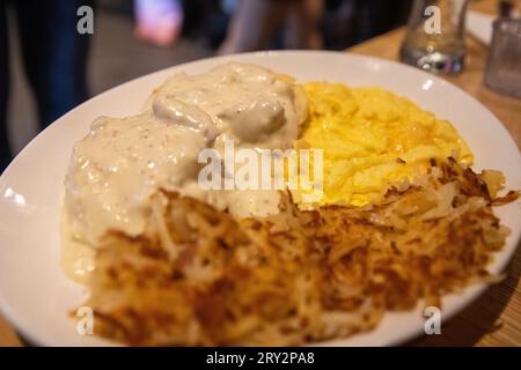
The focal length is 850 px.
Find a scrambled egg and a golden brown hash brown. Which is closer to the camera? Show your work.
Scrambled egg: at (374, 140), depth ~ 54.8 cm
Golden brown hash brown: at (295, 266), depth ~ 41.1 cm
Depths: 41.1 < 54.8
Closer to the camera: golden brown hash brown
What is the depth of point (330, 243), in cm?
44.1
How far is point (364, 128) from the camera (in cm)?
56.2
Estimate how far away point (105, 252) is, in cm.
41.6
